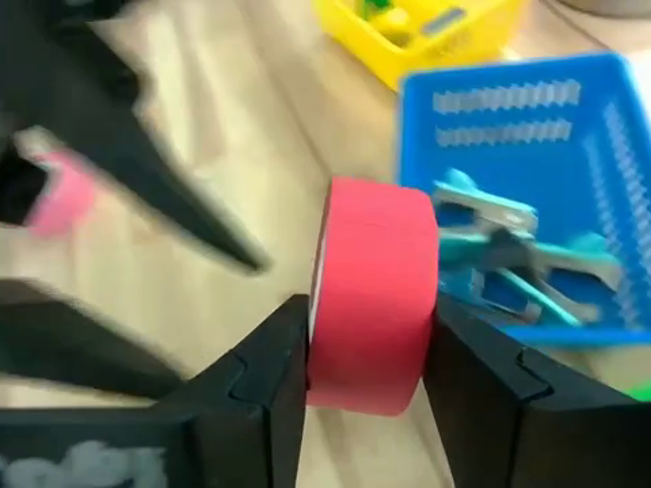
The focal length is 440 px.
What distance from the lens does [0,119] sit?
0.110m

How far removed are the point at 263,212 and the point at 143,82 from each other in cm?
16.8

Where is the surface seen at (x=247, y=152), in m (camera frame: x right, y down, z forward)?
(-0.058, -0.068, 0.330)

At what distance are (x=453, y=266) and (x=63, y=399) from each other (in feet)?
0.781

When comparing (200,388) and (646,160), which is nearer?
(200,388)

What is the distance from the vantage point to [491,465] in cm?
6.8

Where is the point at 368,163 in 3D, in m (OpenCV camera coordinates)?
(0.029, -0.055, 0.298)

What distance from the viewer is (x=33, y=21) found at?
89 millimetres

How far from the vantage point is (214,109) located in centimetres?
36.3

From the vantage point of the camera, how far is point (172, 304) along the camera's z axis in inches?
10.93

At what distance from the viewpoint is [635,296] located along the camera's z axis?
19.3 centimetres

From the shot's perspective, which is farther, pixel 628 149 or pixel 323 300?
pixel 628 149

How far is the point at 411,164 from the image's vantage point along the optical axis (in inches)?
9.35

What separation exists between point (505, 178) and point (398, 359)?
0.672 feet

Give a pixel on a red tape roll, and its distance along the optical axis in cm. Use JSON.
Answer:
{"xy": [370, 293], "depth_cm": 9.0}

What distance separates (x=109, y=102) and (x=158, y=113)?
30.8 centimetres

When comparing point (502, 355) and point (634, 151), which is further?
point (634, 151)

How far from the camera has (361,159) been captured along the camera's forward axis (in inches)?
11.84
